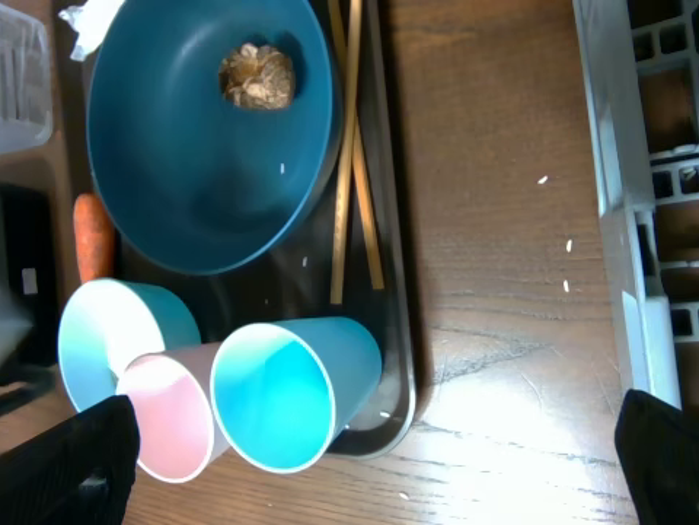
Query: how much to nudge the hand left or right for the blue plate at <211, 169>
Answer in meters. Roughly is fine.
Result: left by 0.12m
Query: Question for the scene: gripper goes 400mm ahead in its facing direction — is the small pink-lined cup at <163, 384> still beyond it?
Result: no
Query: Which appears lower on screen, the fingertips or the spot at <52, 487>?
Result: the spot at <52, 487>
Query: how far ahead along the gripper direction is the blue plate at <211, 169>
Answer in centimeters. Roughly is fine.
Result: 27cm
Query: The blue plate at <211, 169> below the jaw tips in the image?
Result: no
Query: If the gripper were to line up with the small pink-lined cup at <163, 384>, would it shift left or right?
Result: left
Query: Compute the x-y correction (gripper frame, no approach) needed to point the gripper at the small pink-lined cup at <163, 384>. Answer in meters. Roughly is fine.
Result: left by 0.14m and down by 0.12m
